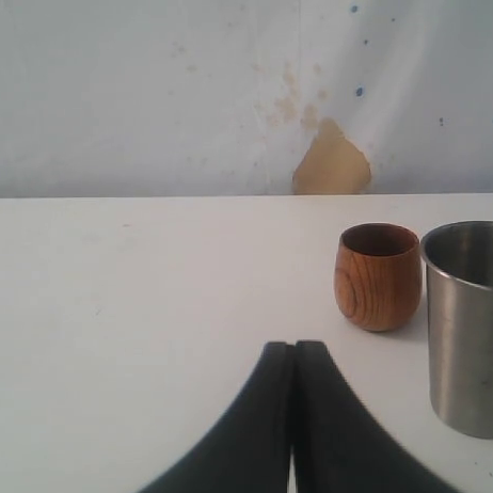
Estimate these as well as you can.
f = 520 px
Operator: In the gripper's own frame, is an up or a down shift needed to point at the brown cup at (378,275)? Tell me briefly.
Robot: It's down.
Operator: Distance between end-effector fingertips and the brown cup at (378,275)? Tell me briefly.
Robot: That's about 29.5 centimeters.
